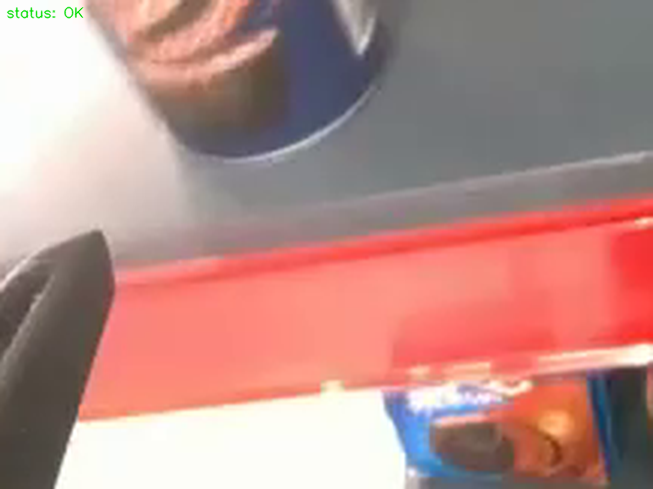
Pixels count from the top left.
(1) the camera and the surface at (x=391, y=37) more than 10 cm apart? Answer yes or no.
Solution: yes
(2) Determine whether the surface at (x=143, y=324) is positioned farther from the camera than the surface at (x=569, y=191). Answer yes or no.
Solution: yes
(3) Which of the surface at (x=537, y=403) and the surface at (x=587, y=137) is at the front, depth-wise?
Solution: surface at (x=587, y=137)
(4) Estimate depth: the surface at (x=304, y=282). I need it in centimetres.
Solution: 23.3
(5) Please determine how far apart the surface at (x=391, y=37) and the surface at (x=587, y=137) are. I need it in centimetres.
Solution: 7.0
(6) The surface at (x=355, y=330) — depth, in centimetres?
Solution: 23.6
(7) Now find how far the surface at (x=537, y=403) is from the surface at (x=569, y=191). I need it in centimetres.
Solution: 33.6
